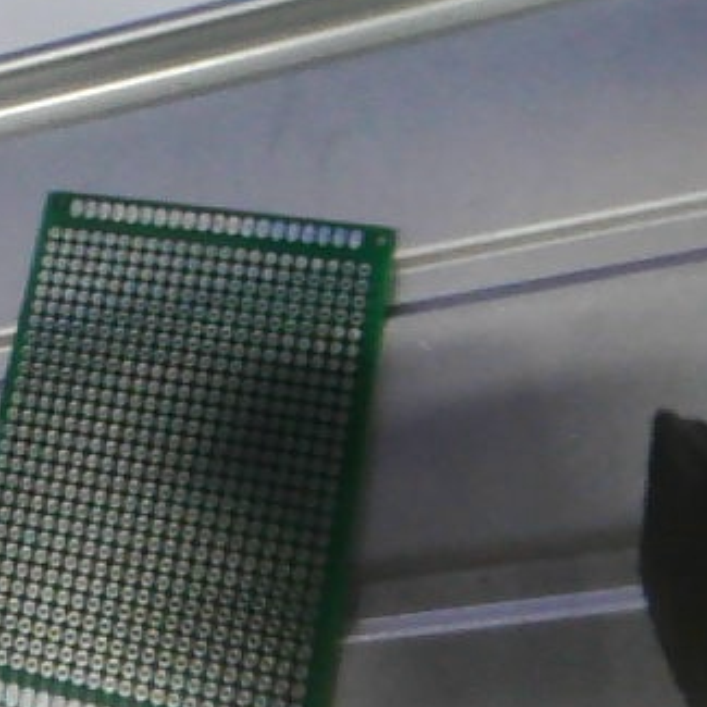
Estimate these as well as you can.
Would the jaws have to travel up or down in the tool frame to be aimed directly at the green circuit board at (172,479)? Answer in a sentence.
For pointing at the green circuit board at (172,479), the required vertical shift in the end effector's frame is down.
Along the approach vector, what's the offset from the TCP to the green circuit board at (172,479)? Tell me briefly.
4.4 centimeters along the approach axis.
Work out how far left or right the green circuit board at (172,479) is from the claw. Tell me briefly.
Estimate: 2.1 centimeters to the left.
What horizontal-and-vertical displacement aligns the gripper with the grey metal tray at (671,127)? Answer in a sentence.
5.5 centimeters to the right and 2.6 centimeters up should do it.
